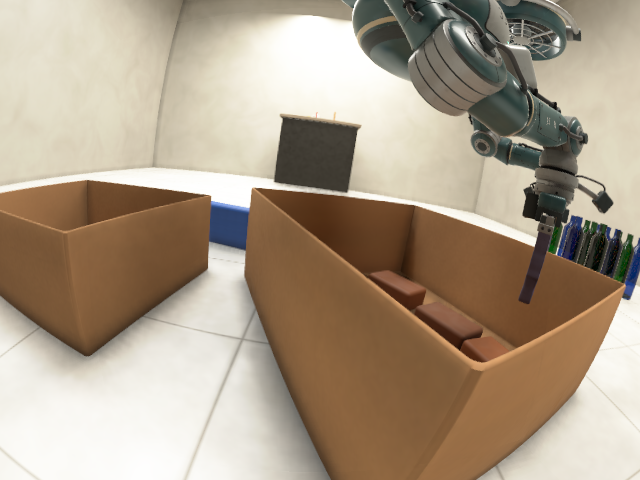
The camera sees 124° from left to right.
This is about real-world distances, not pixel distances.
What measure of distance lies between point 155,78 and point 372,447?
4.632 meters

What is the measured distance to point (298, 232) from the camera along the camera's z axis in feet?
1.103

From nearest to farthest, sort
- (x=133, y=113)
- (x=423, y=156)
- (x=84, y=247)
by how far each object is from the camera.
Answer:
(x=84, y=247) < (x=133, y=113) < (x=423, y=156)

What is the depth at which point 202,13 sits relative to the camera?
328.4 cm

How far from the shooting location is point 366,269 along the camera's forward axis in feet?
2.754

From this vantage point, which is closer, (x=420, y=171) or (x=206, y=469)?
(x=206, y=469)

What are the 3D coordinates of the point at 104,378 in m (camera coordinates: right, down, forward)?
(-0.289, 0.186, 0.292)

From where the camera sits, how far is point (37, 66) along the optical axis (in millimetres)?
1358

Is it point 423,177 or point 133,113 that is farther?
point 423,177

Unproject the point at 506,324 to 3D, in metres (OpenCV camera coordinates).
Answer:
(0.402, 0.182, 0.532)

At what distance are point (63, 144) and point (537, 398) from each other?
341.8 cm

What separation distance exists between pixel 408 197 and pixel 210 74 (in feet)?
10.940

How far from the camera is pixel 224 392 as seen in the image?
33.7cm

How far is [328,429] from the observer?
24.3cm

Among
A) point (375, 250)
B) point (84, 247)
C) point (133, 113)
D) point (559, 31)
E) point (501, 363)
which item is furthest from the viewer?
point (133, 113)

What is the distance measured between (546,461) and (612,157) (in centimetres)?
268.8

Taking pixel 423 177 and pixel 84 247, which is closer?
pixel 84 247

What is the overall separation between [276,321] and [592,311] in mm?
396

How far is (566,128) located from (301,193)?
1.854 ft

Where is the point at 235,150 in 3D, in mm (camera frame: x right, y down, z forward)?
(-1167, -1236, 3845)

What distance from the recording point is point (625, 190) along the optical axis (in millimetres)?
1404

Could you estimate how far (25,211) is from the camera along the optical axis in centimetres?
49.1

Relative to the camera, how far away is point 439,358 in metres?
0.132
